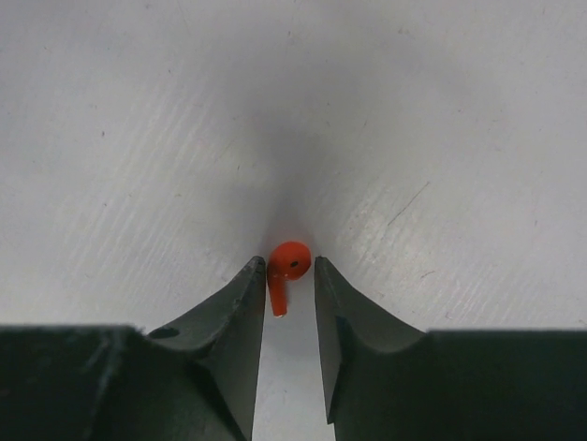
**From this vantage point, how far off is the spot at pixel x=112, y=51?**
around 5.5 inches

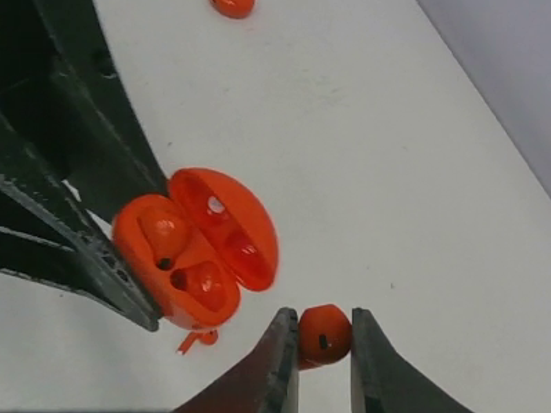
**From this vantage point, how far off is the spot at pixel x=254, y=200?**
around 6.8 inches

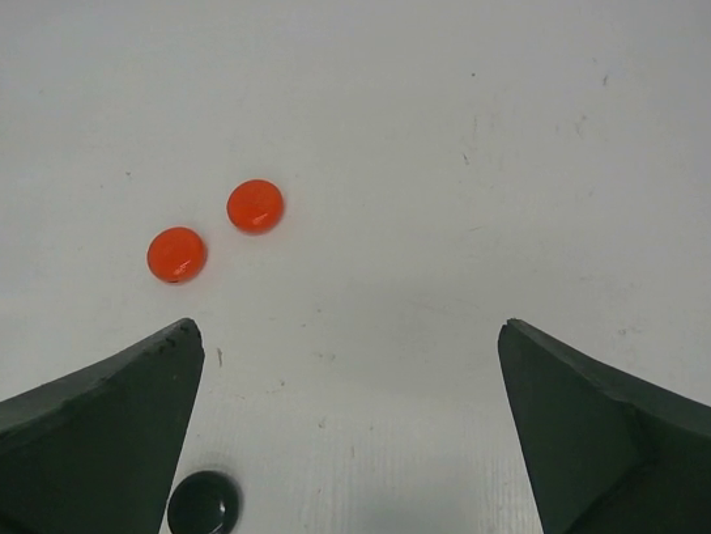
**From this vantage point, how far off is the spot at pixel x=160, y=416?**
around 4.6 inches

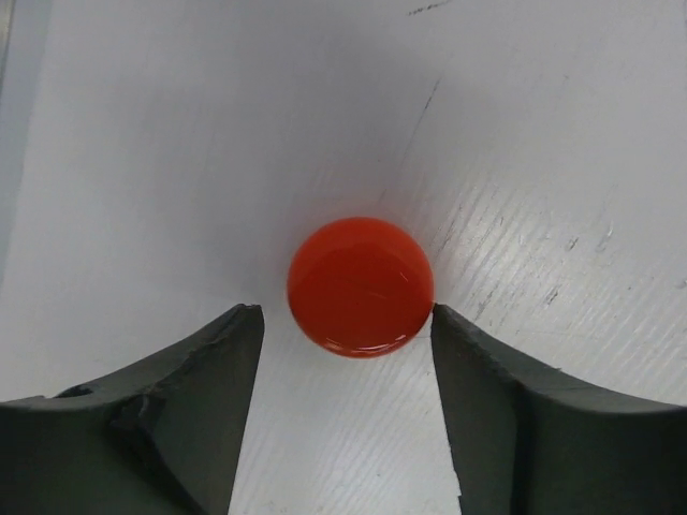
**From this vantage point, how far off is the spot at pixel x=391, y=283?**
around 5.1 inches

